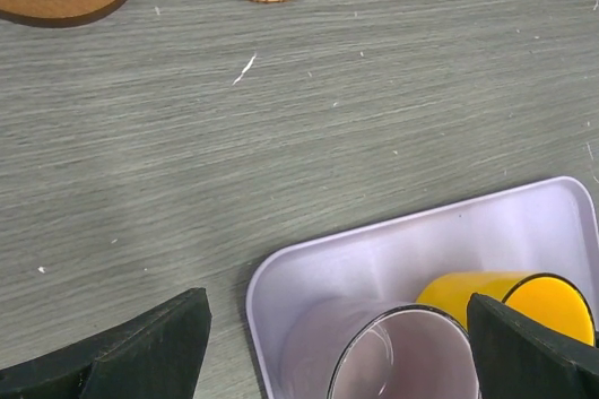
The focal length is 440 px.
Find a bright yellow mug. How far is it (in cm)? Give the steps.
Position in the image: (543, 296)
Edges: (425, 288), (590, 312)
Size in pixels = √((590 - 425)² + (312 - 288)²) = 167 px
Physical size ≈ 10.2 cm
Depth = focal length · physical size / size in pixels = 440 · 10.2 / 167 = 26.9 cm
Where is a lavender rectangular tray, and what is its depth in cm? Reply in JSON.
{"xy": [538, 226], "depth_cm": 36.6}
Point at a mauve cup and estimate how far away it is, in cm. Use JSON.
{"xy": [380, 375], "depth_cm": 29.1}
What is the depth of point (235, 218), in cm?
26.6
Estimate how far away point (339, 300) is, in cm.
27.5
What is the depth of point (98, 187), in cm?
23.5
